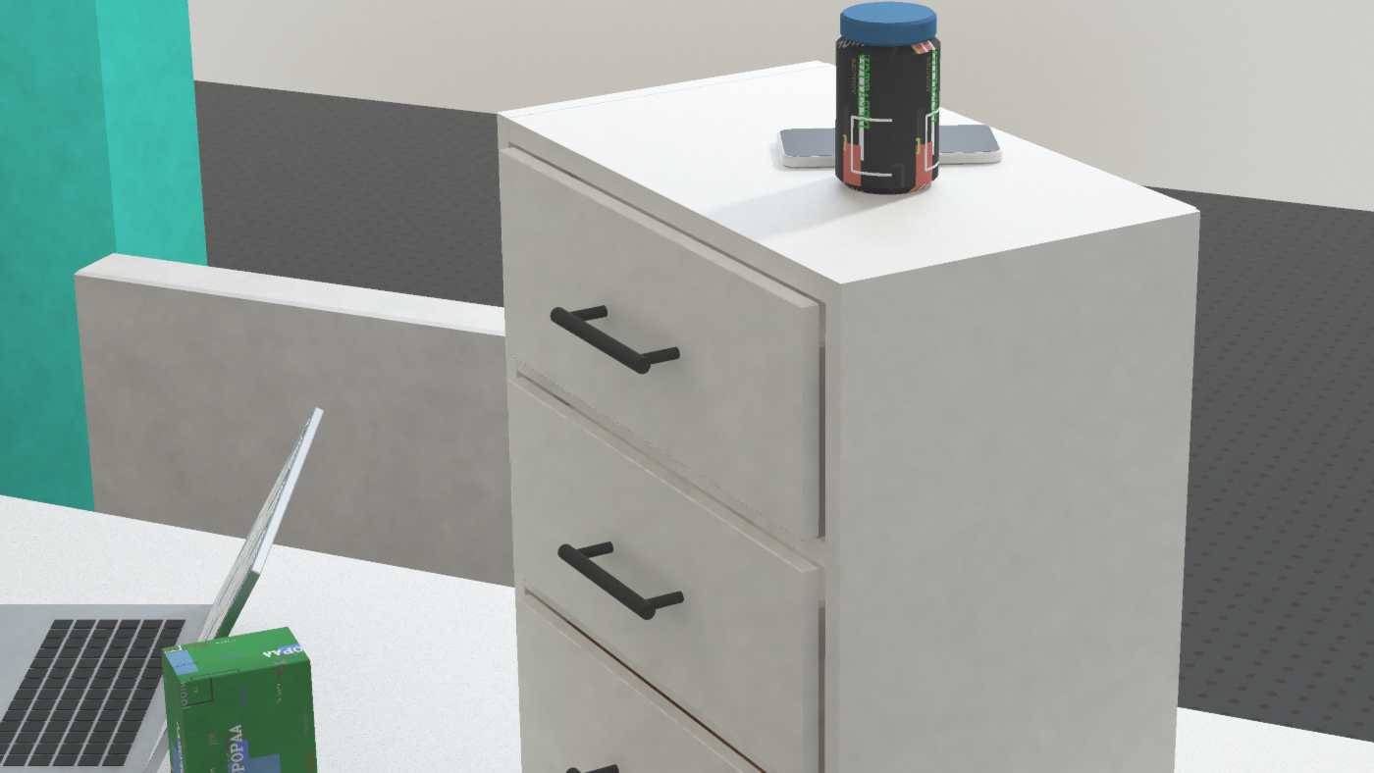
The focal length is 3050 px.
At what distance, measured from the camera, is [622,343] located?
194.1cm

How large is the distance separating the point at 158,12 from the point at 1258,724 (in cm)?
286.1

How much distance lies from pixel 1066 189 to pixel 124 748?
2.907ft

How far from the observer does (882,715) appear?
1882 millimetres

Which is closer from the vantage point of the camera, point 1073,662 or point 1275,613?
point 1073,662

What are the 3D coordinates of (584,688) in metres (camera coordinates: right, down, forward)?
(-0.072, 0.213, 2.154)

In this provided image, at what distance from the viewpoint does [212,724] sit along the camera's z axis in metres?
2.152

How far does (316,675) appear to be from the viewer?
249.5cm

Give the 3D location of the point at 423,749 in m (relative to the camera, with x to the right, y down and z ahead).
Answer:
(-0.204, 0.282, 2.368)

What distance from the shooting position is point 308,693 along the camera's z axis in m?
2.173

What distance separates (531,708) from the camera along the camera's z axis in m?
2.242

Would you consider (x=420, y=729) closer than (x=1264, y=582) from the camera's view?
Yes

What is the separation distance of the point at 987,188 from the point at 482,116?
536.5 centimetres

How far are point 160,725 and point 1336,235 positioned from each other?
4.303m

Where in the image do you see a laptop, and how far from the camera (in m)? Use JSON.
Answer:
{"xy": [112, 661], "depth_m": 2.494}

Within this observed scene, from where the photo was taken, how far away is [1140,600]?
6.442ft

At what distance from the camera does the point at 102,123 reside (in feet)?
15.468
